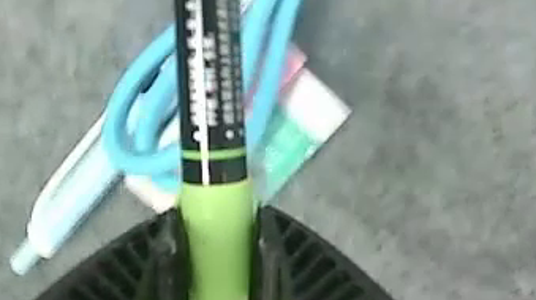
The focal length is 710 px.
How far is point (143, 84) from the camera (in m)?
0.203
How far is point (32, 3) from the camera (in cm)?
20.0
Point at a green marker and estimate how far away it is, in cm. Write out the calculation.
Position in the image: (215, 198)
Opposite edges: (180, 123), (245, 121)
Size in pixels = √((245 − 180)² + (123 − 121)²) = 65 px
Actual size ≈ 1.2 cm
Distance from the camera = focal length × actual size / size in pixels = 710 × 1.2 / 65 = 13.1 cm
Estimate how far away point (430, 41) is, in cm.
21.6
